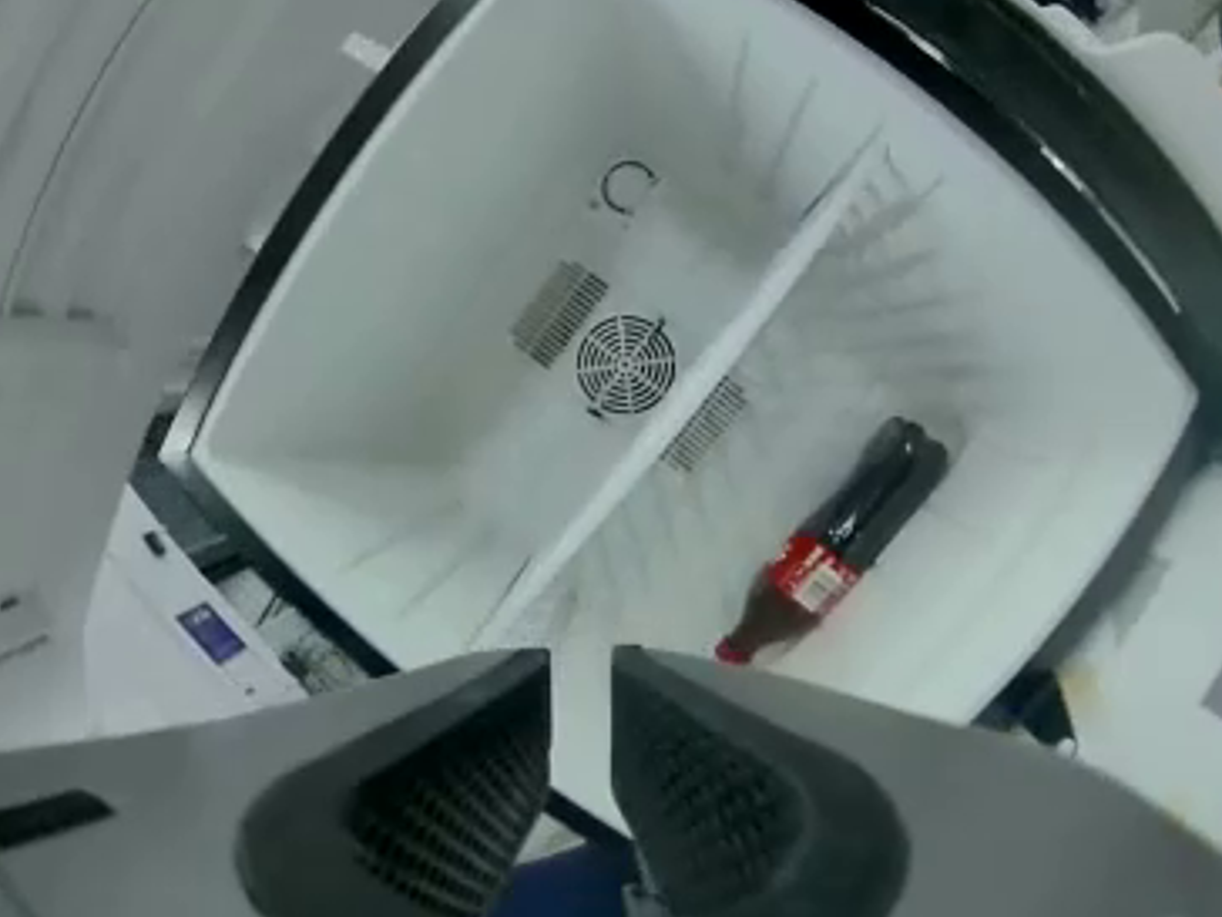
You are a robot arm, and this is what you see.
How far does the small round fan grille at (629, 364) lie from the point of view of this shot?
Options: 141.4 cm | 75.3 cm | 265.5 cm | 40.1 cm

40.1 cm

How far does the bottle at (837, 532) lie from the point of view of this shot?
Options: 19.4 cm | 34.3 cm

34.3 cm

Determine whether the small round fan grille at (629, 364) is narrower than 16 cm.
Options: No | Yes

Yes

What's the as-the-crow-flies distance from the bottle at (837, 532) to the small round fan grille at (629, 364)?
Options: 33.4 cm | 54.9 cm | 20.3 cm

20.3 cm

